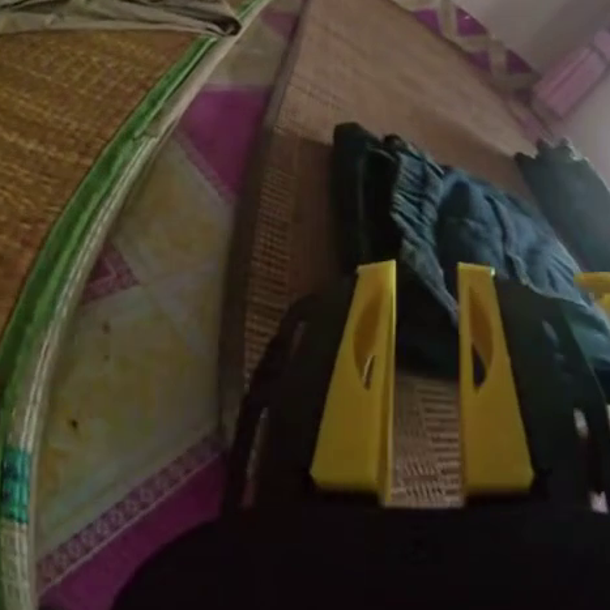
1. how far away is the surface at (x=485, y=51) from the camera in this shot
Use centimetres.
190 cm
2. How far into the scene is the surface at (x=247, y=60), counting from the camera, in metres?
0.55 m
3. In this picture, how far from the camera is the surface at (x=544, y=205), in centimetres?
81 cm
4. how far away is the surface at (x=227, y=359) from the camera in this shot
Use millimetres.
287 mm
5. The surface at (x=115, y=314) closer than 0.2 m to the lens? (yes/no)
no
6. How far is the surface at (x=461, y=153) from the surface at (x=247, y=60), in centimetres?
52 cm
